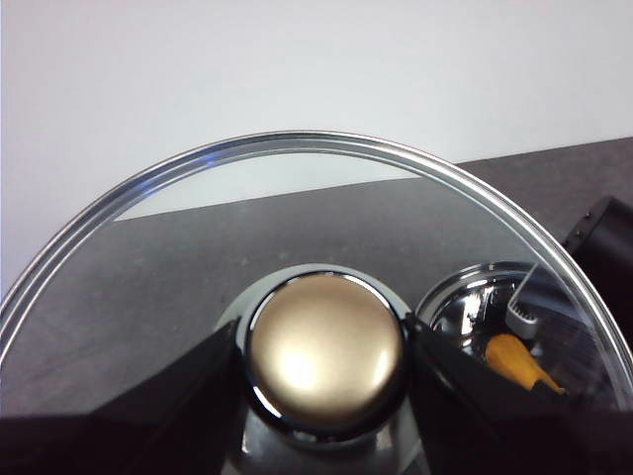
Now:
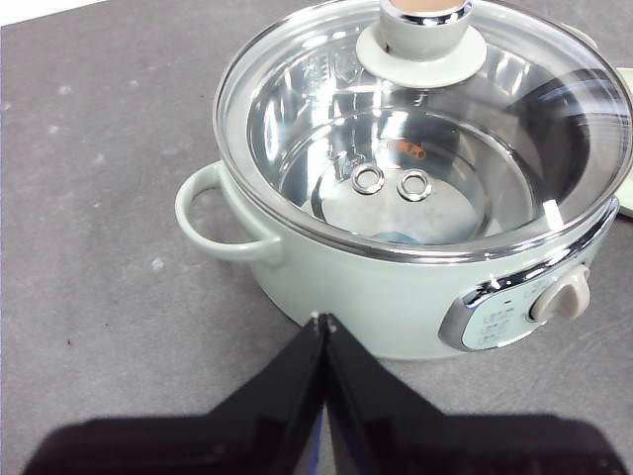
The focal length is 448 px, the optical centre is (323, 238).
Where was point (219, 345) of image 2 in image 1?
out of view
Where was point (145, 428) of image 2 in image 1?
on the gripper
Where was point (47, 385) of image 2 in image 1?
out of view
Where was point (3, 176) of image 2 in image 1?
hidden
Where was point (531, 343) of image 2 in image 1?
out of view
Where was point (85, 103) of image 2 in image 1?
hidden
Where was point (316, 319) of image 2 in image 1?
on the gripper
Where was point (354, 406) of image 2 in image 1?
on the gripper
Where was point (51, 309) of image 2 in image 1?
hidden
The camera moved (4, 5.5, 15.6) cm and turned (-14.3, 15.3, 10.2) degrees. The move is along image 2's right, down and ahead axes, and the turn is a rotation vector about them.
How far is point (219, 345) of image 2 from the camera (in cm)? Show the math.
Match in image 1: out of view, so can't triangulate
Depth by eye ≈ 33.1 cm
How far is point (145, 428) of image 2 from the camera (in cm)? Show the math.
Match in image 1: it moves with the camera, so can't triangulate
Depth by eye ≈ 5.6 cm
